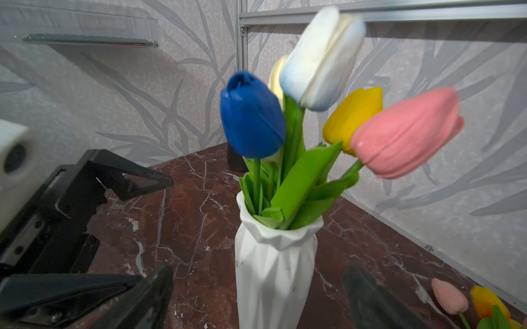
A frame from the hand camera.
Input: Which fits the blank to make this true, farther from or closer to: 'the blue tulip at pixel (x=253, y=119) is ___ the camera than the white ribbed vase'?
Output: closer to
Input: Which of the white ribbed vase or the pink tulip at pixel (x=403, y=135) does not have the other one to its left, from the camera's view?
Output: the white ribbed vase
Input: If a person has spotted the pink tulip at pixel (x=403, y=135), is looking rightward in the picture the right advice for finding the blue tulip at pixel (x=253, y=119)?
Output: no
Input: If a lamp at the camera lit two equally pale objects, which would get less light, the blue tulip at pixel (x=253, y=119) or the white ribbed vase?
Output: the white ribbed vase
